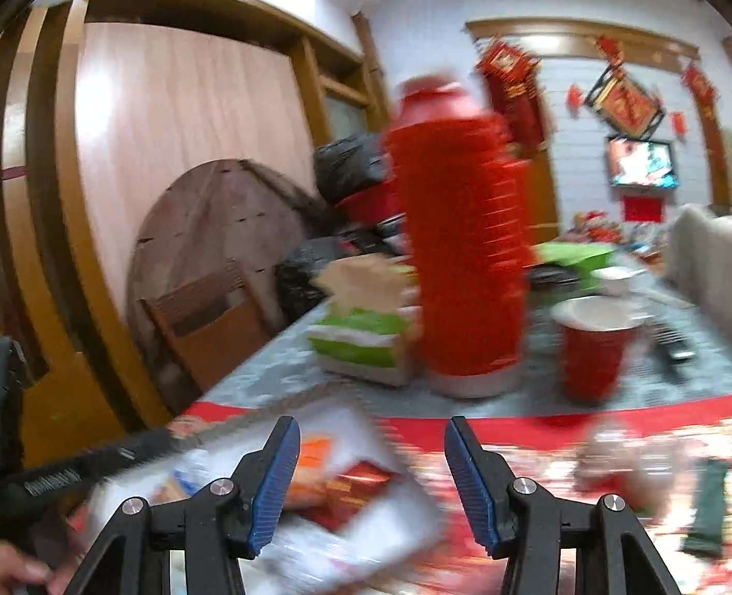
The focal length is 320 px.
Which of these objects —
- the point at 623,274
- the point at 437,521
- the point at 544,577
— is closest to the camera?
the point at 544,577

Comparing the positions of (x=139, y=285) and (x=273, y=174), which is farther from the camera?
(x=273, y=174)

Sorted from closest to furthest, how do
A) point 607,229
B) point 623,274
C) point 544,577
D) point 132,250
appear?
1. point 544,577
2. point 623,274
3. point 132,250
4. point 607,229

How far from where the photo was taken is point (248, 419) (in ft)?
1.029

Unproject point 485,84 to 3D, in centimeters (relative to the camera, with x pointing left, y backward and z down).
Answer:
(-101.6, -220.0, -189.8)

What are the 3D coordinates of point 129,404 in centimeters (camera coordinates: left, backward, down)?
(64.4, -65.7, 26.2)

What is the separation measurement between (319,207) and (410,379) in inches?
58.92

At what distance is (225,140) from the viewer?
3.928 ft

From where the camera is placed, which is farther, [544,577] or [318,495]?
[318,495]

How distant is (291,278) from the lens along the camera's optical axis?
96.1 cm

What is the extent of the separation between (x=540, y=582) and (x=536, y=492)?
3.1cm

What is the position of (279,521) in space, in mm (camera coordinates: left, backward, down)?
(65, -188, 163)

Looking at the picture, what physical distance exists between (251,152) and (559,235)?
8.157ft

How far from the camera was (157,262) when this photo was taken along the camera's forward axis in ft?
2.790

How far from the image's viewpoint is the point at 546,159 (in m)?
2.247

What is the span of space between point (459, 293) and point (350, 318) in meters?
0.164

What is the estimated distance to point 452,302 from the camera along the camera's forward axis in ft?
1.013

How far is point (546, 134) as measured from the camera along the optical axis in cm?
215.0

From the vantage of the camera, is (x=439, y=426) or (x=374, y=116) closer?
(x=439, y=426)

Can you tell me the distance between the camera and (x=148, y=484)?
261 mm

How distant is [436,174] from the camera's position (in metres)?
0.268

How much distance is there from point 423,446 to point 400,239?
30.21 inches

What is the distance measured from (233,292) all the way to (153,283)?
281mm
